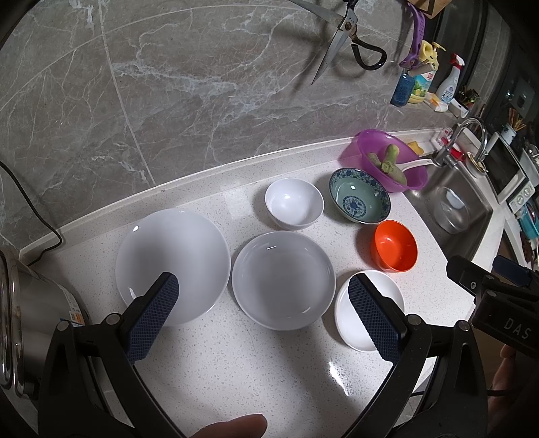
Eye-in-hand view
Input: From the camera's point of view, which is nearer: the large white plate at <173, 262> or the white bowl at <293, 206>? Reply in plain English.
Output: Between the large white plate at <173, 262> and the white bowl at <293, 206>, the one closer to the camera is the large white plate.
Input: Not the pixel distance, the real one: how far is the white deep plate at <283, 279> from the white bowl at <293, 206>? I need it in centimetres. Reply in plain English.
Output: The 3D distance between the white deep plate at <283, 279> and the white bowl at <293, 206> comes to 15.7 cm.
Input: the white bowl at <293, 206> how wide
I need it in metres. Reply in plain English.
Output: To grasp the white bowl at <293, 206>, the gripper must open about 0.108 m.
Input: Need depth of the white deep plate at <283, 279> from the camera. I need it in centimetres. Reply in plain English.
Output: Relative to the camera, the white deep plate at <283, 279> sits at a depth of 34.4 cm.
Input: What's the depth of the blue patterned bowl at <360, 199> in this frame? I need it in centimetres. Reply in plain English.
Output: Seen from the camera, the blue patterned bowl at <360, 199> lies at a depth of 44.3 cm.
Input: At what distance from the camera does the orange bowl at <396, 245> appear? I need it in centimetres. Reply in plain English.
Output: In this image, the depth of the orange bowl at <396, 245> is roughly 38.0 cm.
